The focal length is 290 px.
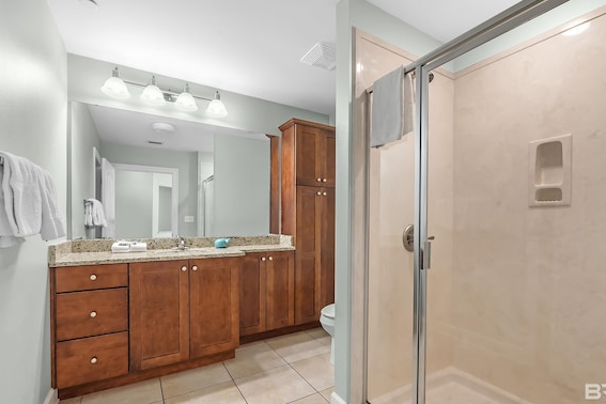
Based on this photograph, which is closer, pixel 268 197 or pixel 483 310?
pixel 483 310

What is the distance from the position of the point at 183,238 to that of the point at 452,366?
7.73 ft

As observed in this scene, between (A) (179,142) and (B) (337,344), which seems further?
(A) (179,142)

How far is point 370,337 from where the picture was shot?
1.71m

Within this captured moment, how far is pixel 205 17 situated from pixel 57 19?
958 millimetres

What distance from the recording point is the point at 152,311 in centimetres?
211

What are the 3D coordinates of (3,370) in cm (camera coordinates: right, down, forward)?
(-118, 66, 120)

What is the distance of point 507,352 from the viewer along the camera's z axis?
5.97 feet

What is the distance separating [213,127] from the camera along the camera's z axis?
116 inches

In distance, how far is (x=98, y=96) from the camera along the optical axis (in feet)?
8.10

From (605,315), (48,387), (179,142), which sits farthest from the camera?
(179,142)

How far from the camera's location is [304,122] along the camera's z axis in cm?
296

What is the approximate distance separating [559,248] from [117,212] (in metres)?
3.19

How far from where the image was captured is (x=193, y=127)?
9.39ft

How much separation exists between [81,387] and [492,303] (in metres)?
2.74

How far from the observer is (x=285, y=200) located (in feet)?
10.1

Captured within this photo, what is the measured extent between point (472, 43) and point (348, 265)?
1254mm

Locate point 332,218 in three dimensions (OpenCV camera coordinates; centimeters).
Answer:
(32, 18, 313)

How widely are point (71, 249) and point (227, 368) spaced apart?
1494 millimetres

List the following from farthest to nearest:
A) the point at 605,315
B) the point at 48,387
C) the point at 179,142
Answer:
the point at 179,142 > the point at 48,387 > the point at 605,315

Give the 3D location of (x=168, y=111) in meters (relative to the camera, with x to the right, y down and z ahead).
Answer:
(-1.24, -0.83, 2.76)

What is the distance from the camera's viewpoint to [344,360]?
1.67 meters

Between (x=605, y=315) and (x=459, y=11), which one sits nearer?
(x=605, y=315)
